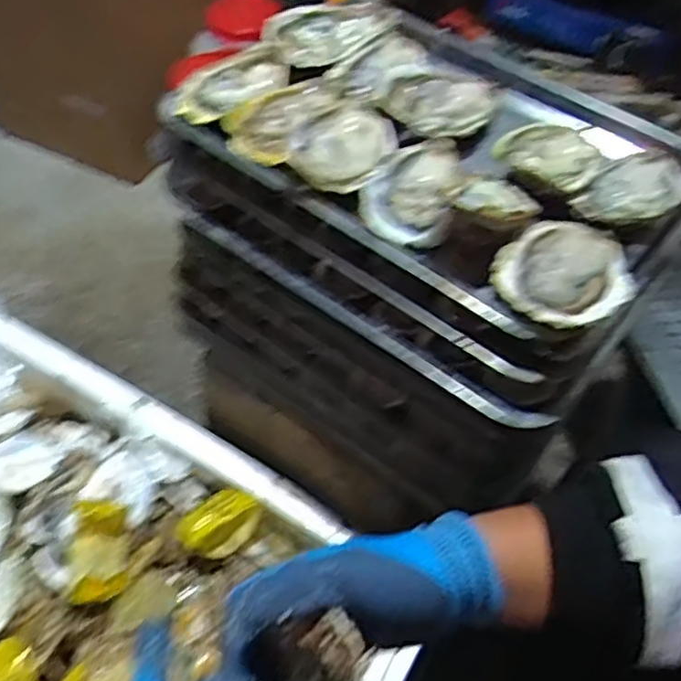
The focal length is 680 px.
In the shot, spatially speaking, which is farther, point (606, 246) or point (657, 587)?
point (606, 246)

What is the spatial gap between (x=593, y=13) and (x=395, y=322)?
1063 millimetres

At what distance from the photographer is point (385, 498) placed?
653 mm

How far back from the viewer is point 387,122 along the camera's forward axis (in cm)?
57.7

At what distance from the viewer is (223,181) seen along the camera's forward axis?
55.0 cm

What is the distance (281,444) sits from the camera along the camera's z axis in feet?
2.35

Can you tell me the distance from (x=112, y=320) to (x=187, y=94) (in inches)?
29.94

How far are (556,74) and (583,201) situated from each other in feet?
3.33

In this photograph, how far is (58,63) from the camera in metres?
1.27

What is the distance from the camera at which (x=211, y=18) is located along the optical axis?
4.131ft

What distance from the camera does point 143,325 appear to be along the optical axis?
1235 mm

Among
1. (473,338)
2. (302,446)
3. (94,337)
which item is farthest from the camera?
(94,337)

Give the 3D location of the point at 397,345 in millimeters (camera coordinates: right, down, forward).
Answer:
(42, 3, 512)

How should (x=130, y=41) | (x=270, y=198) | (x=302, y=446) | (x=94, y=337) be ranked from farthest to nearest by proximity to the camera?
(x=130, y=41), (x=94, y=337), (x=302, y=446), (x=270, y=198)

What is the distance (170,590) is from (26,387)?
0.36m

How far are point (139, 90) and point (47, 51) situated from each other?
18.3cm

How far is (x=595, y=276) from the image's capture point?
0.47 metres

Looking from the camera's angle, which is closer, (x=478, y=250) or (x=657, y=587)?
(x=657, y=587)

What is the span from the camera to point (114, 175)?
1.43m

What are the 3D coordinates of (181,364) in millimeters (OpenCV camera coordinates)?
(-271, 40, 1142)

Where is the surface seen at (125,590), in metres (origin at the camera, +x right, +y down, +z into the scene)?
(-0.197, 0.228, 0.620)

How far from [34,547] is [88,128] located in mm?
980
